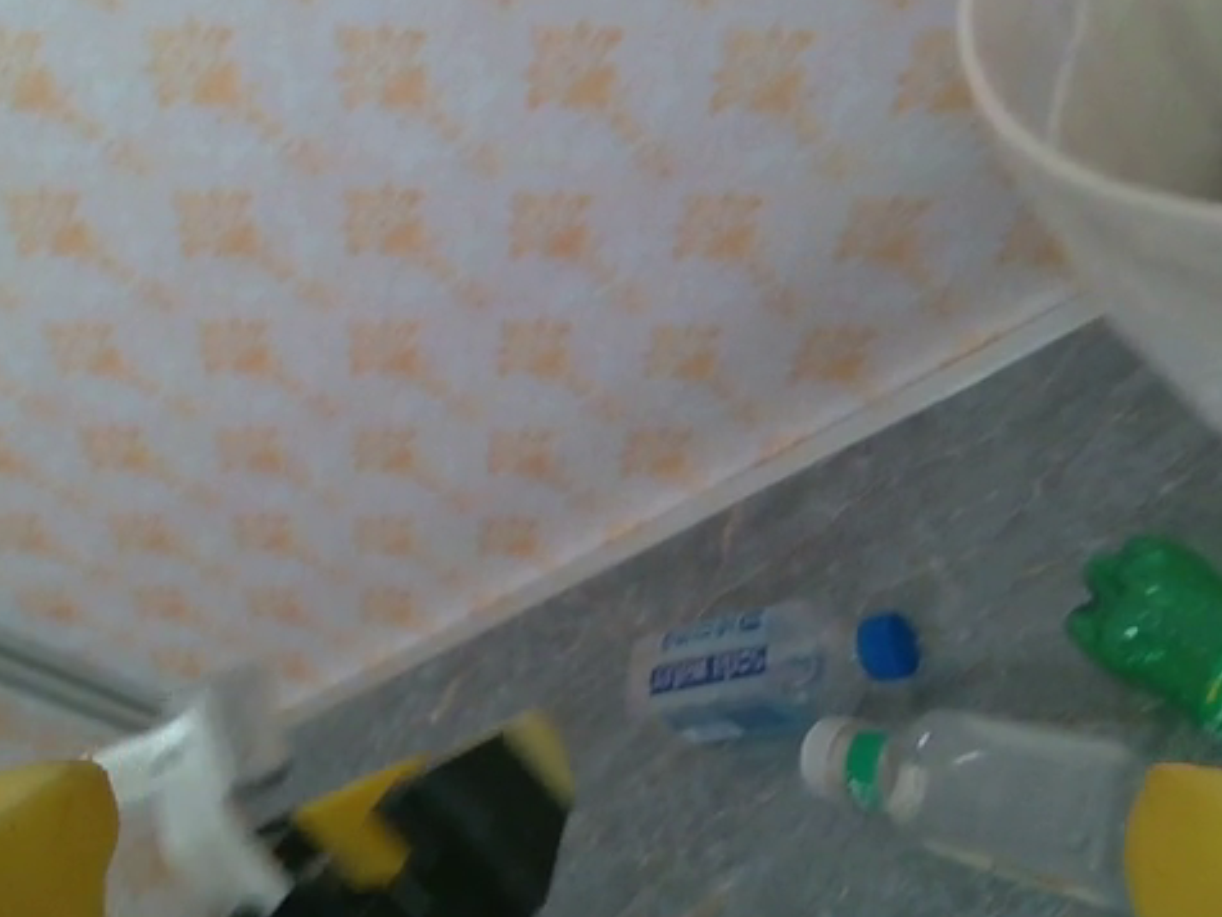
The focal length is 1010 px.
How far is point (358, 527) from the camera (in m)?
0.76
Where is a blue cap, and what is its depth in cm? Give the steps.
Location: (886, 640)
Edge pixels: (886, 612), (886, 679)
Apparent span = 679 - 612 = 67 px
Actual span ≈ 3.3 cm
Depth = focal length · actual span / apparent span = 1010 · 3.3 / 67 = 49.7 cm
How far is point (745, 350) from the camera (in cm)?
63.6
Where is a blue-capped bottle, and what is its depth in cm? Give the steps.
Location: (768, 671)
Edge pixels: (630, 680), (917, 660)
Apparent span = √((917 - 630)² + (680 - 660)²) = 288 px
Actual span ≈ 16.0 cm
Depth = focal length · actual span / apparent span = 1010 · 16.0 / 288 = 56.1 cm
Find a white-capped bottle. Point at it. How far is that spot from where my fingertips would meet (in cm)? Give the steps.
Where the fingertips would meet: pixel (625, 811), depth ≈ 9.3 cm
White-capped bottle: pixel (1025, 802), depth ≈ 39.6 cm
Forward = object depth - fingertip depth = 39.6 - 9.3 = 30.3 cm
Right of the fingertips ≈ 16.0 cm
Down from the fingertips ≈ 11.1 cm
Straight-line distance = √(forward² + right² + down²) = √(30.3² + 16.0² + 11.1²) = 36.0 cm
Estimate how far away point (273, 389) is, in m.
0.66
